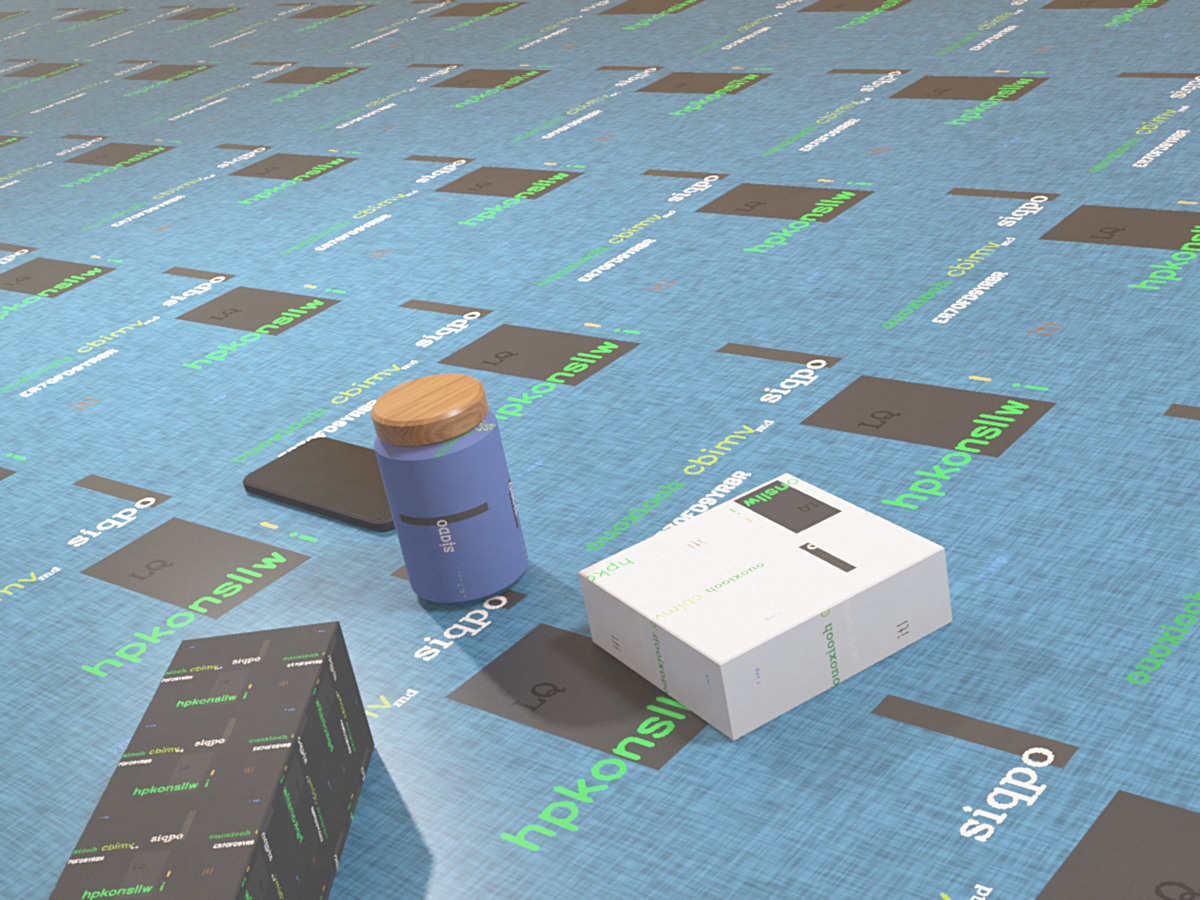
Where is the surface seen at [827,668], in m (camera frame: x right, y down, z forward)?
(0.103, 0.099, 0.780)

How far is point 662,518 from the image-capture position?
96.2cm

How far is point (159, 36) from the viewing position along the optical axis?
2.686 meters

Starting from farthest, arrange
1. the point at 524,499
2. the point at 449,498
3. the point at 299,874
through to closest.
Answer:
the point at 524,499 > the point at 449,498 > the point at 299,874

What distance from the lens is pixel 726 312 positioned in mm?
1221

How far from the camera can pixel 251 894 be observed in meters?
0.630

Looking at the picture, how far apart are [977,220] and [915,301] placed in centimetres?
15.5

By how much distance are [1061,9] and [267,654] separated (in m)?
1.350

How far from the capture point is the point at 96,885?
24.99 inches

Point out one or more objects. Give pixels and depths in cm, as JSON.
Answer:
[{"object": "phone", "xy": [327, 482], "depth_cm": 106.5}]

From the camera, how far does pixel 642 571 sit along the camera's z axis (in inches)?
32.61

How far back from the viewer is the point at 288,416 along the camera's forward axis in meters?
1.195

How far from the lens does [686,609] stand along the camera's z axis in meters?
0.790

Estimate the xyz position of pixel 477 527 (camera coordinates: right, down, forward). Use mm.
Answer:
(-63, 40, 892)

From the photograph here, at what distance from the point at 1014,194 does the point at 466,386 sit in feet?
1.997

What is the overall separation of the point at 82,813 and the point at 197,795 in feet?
0.516

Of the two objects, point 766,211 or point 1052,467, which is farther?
point 766,211

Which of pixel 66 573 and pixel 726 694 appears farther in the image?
pixel 66 573
